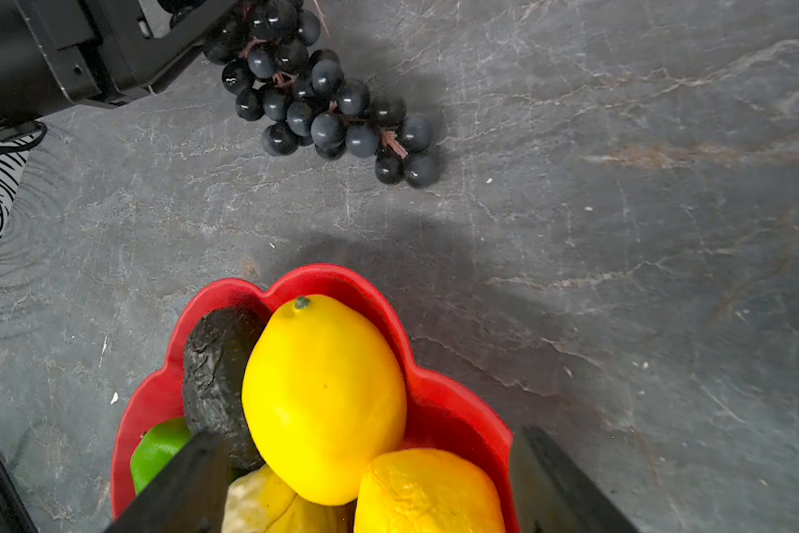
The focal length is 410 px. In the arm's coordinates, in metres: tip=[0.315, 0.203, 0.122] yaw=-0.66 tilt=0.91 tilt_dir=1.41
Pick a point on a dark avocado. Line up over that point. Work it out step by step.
Dark avocado: at (225, 336)
Where the gripper would land: (468, 413)
Gap right in the image ≈ -0.111 m
Gap up in the image ≈ 0.025 m
Image right, in the arm's axes = (cos(yaw), sin(yaw)) = (cos(-0.66), sin(-0.66)) = (0.790, -0.613)
Image up, in the arm's axes = (-sin(yaw), cos(yaw)) = (0.613, 0.790)
Move = gap right × image right + gap up × image up = -0.111 × (0.790, -0.613) + 0.025 × (0.613, 0.790) = (-0.072, 0.088) m
Target = tip + move = (0.315, 0.203) + (-0.072, 0.088) = (0.243, 0.291) m
Length of the move = √((-0.072)² + 0.088²) = 0.114 m
Lined up before the move (within 0.02 m)? 0.114 ≥ 0.02, so no
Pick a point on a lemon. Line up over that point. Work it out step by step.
Lemon: at (324, 379)
Where the gripper would land: (468, 413)
Gap right in the image ≈ -0.048 m
Gap up in the image ≈ 0.010 m
Image right, in the arm's axes = (cos(yaw), sin(yaw)) = (cos(-0.66), sin(-0.66)) = (0.790, -0.613)
Image up, in the arm's axes = (-sin(yaw), cos(yaw)) = (0.613, 0.790)
Move = gap right × image right + gap up × image up = -0.048 × (0.790, -0.613) + 0.010 × (0.613, 0.790) = (-0.032, 0.037) m
Target = tip + move = (0.315, 0.203) + (-0.032, 0.037) = (0.283, 0.240) m
Length of the move = √((-0.032)² + 0.037²) = 0.049 m
Lined up before the move (within 0.02 m)? 0.049 ≥ 0.02, so no
